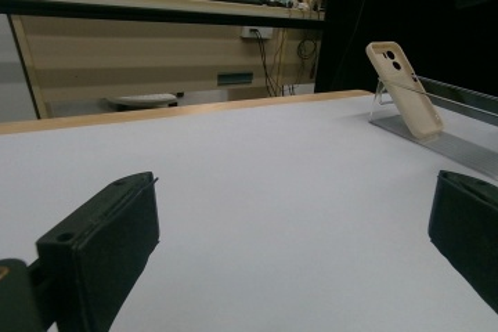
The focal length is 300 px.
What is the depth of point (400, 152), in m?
0.403
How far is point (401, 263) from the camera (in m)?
0.226
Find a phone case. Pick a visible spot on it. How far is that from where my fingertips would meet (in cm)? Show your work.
Where the fingertips would meet: pixel (286, 186), depth ≈ 11.4 cm
Phone case: pixel (404, 90), depth ≈ 46.3 cm
Ahead = object depth - fingertip depth = 46.3 - 11.4 = 34.9 cm
Right of the fingertips ≈ 21.4 cm
Down from the fingertips ≈ -12.5 cm
Distance = √(ahead² + right² + down²) = √(34.9² + 21.4² + (-12.5)²) = 42.8 cm
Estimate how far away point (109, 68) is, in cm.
130.6
